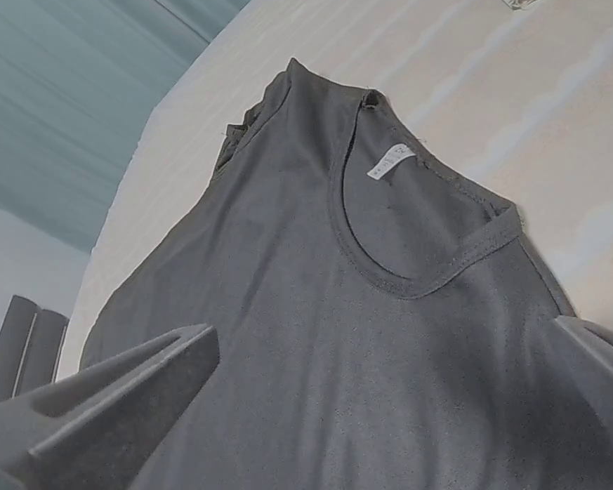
- Can you tell how far the surface at (126, 97) is from the camera, in inches? Number only.
= 65.4
- How far is the surface at (571, 121) from where the picture was taken, in inches? Number only.
= 5.8
- Out of the surface at (355, 106) and the surface at (451, 446), which one is the farther away?
= surface at (355, 106)
- Calculate the distance from the surface at (571, 121) to the surface at (322, 135). I need it in inches. Number only.
= 7.9
- What's the distance to the surface at (322, 135) from the camera position, in inches? Number only.
= 11.9
- Quick one: depth of the surface at (390, 56), in inches? Number only.
= 11.7
